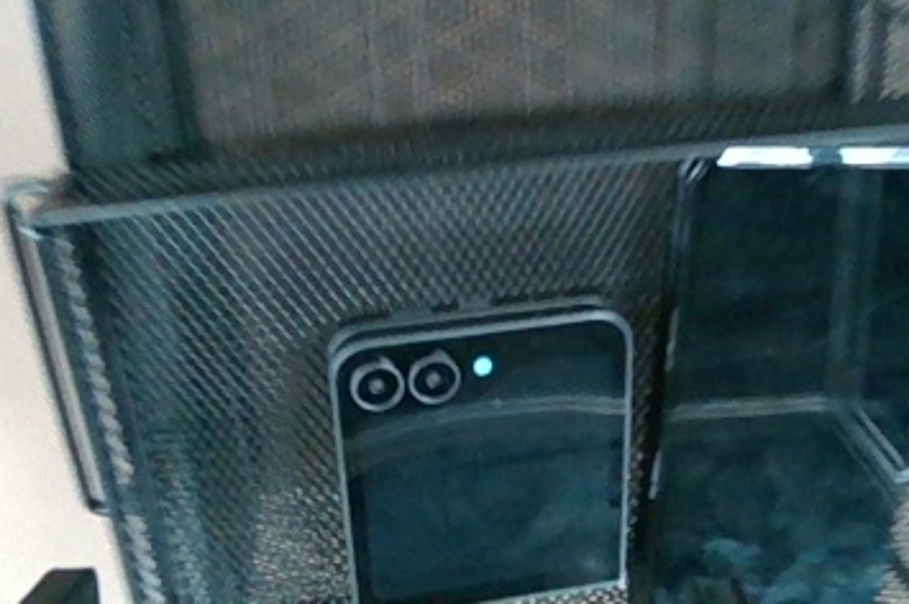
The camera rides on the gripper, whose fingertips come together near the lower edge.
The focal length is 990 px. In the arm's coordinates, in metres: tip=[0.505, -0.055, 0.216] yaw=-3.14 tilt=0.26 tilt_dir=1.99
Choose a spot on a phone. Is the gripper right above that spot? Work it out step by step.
Phone: at (480, 421)
Going straight down, the gripper lands at: (383, 389)
Offset right in the image ~ 0.023 m
Offset up in the image ~ -0.011 m
Image right, in the arm's axes = (cos(yaw), sin(yaw)) = (cos(-3.14), sin(-3.14)) = (-1.000, -0.002)
Image up, in the arm's axes = (-sin(yaw), cos(yaw)) = (0.002, -1.000)
Move = offset right * image right + offset up * image up = 0.023 * (-1.000, -0.002) + (-0.011) * (0.002, -1.000) = (-0.023, 0.011) m
Target = tip + move = (0.505, -0.055) + (-0.023, 0.011) = (0.482, -0.044) m
Length of the move = sqrt((-0.023)**2 + 0.011**2) = 0.025 m
Lined up (within 0.02 m)? 0.025 >= 0.02, so no
